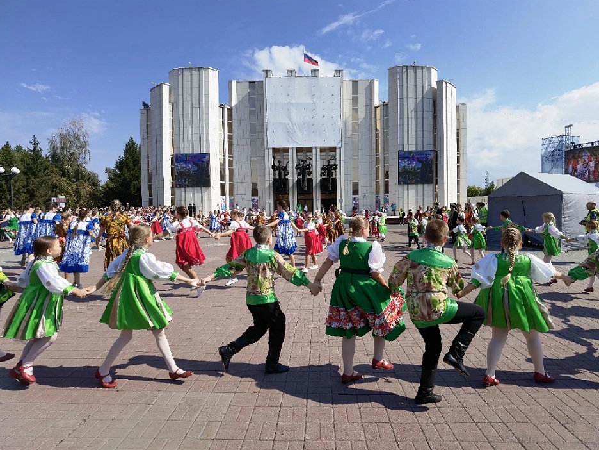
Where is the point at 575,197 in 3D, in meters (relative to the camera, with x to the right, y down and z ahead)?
(11.08, -1.10, 15.21)

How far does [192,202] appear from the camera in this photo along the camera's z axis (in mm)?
45213

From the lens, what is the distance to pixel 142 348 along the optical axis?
511 cm

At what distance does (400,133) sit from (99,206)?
1909 inches

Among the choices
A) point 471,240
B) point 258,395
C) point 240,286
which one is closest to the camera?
point 258,395

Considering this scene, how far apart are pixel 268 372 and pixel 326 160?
1731 inches

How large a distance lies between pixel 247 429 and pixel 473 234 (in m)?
10.8

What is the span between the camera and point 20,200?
34650mm

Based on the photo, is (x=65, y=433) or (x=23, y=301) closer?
(x=65, y=433)

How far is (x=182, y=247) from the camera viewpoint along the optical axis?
26.9ft

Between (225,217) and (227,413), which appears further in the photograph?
(225,217)

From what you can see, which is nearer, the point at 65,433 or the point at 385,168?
the point at 65,433

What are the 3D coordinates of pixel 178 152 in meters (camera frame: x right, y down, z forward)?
(-13.91, -8.40, 45.03)

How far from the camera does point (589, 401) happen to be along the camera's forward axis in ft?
11.4

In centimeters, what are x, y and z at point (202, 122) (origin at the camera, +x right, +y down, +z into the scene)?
(-1110, -1179, 4463)

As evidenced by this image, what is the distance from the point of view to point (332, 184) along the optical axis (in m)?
45.6

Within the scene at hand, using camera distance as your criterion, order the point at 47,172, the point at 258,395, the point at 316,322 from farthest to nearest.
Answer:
the point at 47,172, the point at 316,322, the point at 258,395

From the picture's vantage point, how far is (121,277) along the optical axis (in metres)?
4.03

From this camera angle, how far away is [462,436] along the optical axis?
3001 mm

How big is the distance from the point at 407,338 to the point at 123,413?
143 inches

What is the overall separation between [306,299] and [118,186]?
211ft

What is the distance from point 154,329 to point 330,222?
538 inches

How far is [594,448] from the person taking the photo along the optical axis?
279 centimetres
